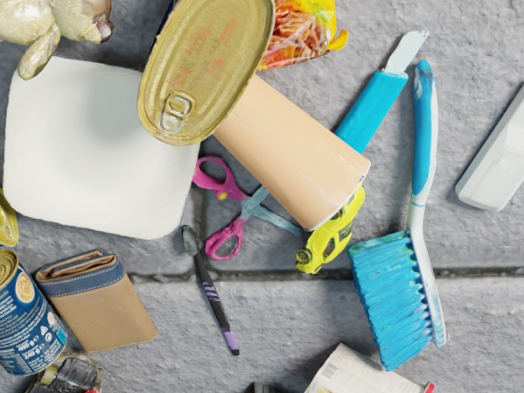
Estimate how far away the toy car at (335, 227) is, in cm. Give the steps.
Edges: (295, 264), (364, 198)
Physical size across the line of sight ~ 8.8 cm
Size in pixels = sqrt((364 - 295)**2 + (264 - 198)**2) = 95 px
Focal length ~ 800 px
Distance from the camera = focal length * physical size / size in pixels = 800 * 8.8 / 95 = 74.1 cm
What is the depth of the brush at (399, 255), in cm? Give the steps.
Edges: (419, 61), (431, 344)
Physical size across the line of sight ~ 26.4 cm
Size in pixels = sqrt((431 - 419)**2 + (344 - 61)**2) = 283 px
Distance from the camera = focal length * physical size / size in pixels = 800 * 26.4 / 283 = 74.6 cm
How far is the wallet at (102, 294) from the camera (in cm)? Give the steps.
Edges: (70, 256), (120, 347)
Physical size across the line of sight ~ 10.6 cm
Size in pixels = sqrt((120 - 70)**2 + (347 - 256)**2) = 104 px
Distance from the camera = focal length * physical size / size in pixels = 800 * 10.6 / 104 = 81.5 cm
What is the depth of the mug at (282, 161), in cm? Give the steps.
Edges: (229, 113), (346, 202)
Physical size across the line of sight ~ 12.3 cm
Size in pixels = sqrt((346 - 229)**2 + (202 - 113)**2) = 147 px
Distance from the camera = focal length * physical size / size in pixels = 800 * 12.3 / 147 = 66.9 cm
